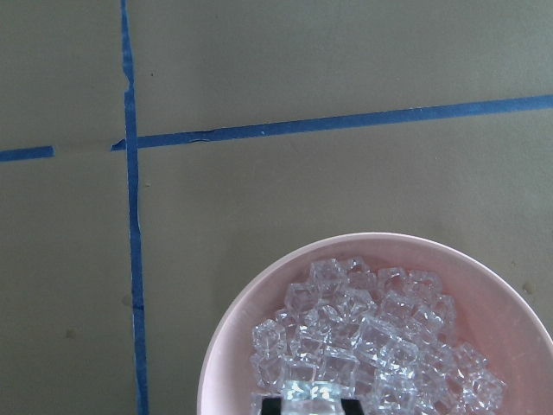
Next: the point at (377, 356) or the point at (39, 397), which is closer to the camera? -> That would be the point at (377, 356).
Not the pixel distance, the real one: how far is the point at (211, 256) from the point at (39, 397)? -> About 19.5 cm, straight-line.
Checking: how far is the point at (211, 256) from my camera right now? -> Somewhere near 33.4 cm.
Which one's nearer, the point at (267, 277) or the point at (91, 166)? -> It looks like the point at (267, 277) is nearer.
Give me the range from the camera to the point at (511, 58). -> Somewhere near 31.7 cm.
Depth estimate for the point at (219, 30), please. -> 34.4 cm or so.
